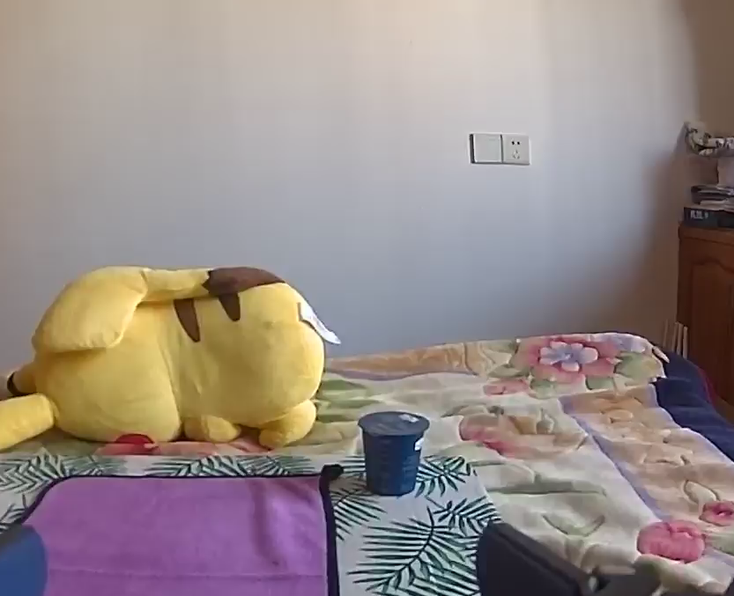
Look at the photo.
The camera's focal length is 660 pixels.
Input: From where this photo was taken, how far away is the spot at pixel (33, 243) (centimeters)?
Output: 166.2 cm.
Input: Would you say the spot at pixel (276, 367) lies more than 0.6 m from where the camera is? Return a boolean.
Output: True
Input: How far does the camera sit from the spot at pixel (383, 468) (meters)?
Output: 0.567 m.
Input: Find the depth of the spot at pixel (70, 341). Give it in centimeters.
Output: 69.1 cm.
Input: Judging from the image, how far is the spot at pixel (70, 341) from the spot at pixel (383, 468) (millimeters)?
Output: 389 mm.
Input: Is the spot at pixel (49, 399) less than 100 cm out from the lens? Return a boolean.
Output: True
